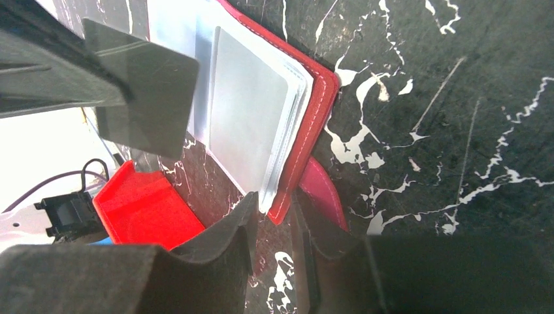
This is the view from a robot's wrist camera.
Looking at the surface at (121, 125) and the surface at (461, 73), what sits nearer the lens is the surface at (461, 73).
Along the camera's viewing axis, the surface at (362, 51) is 10 cm out.
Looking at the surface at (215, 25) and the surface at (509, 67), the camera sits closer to the surface at (509, 67).
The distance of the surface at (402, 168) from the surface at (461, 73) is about 4 cm.
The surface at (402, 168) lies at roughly 10 cm from the camera.
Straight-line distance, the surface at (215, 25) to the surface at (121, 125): 8 cm.
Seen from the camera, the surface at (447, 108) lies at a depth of 8 cm.
